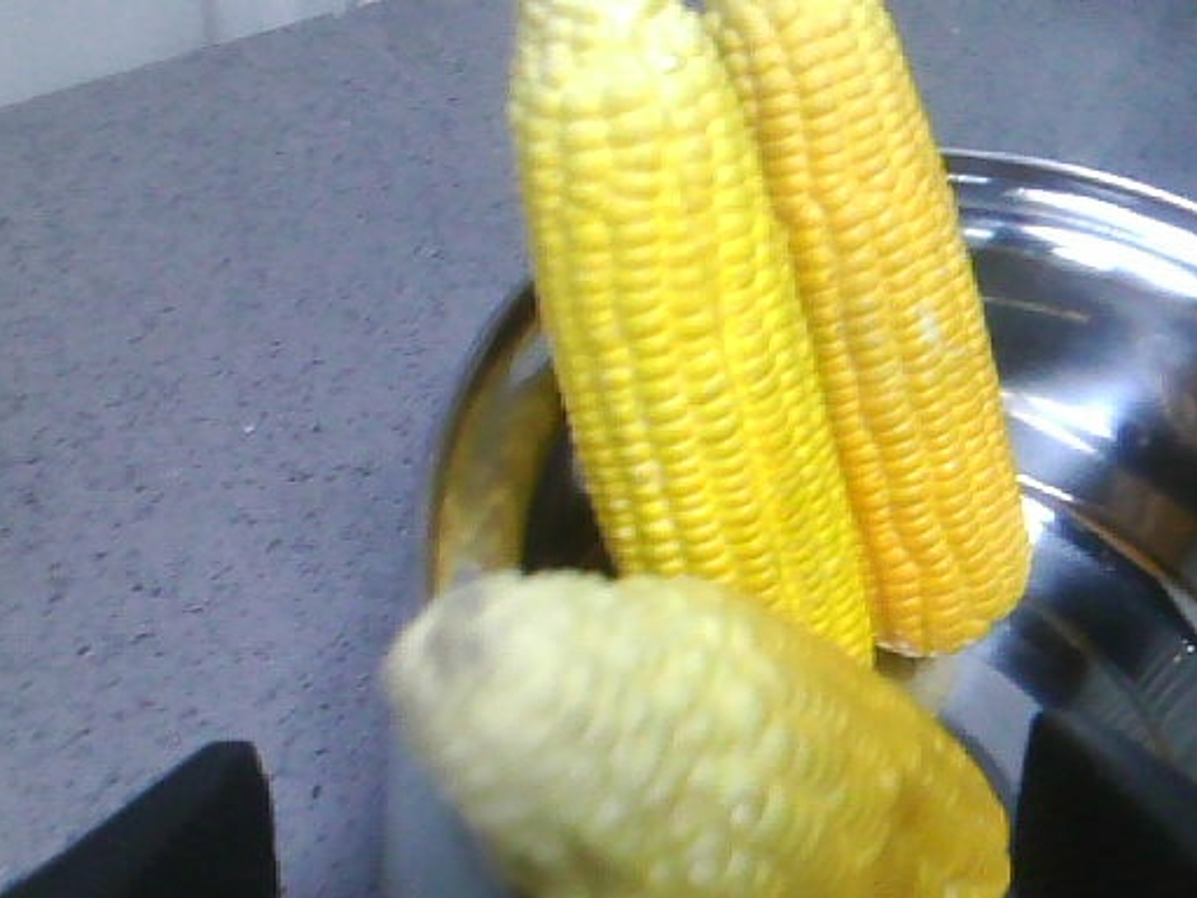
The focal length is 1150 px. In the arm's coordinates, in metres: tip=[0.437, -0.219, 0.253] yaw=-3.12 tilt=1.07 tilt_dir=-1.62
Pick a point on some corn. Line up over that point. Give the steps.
Corn: pixel (686, 375)
Where the gripper would land: (645, 797)
Gap right in the image ~ 0.012 m
Gap up in the image ~ 0.095 m
Image right, in the arm's axes = (cos(yaw), sin(yaw)) = (cos(-3.12), sin(-3.12)) = (-1.000, -0.022)
Image up, in the arm's axes = (-sin(yaw), cos(yaw)) = (0.022, -1.000)
Move = gap right * image right + gap up * image up = 0.012 * (-1.000, -0.022) + 0.095 * (0.022, -1.000) = (-0.010, -0.095) m
Goal = tip + move = (0.437, -0.219) + (-0.010, -0.095) = (0.427, -0.314) m
Distance to move = sqrt((-0.010)**2 + (-0.095)**2) = 0.096 m
Lined up before moving (within 0.02 m)? 0.096 >= 0.02, so no
